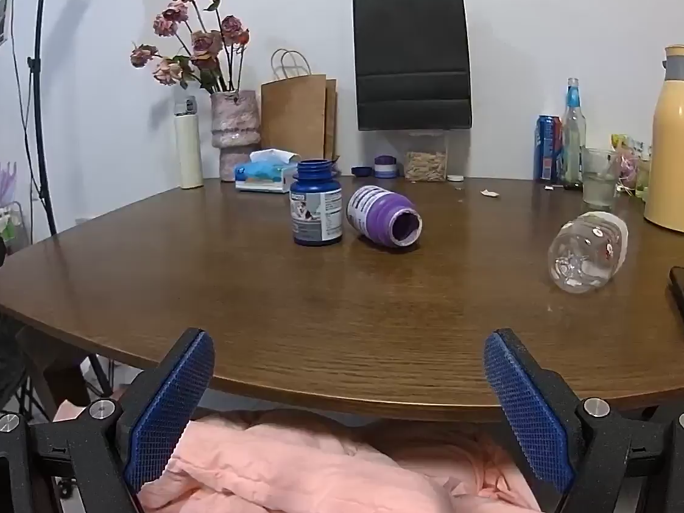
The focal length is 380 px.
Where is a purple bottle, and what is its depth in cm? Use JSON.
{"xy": [384, 215], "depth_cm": 40.7}
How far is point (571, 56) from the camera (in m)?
0.76
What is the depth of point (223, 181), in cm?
94.8
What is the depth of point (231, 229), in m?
0.53
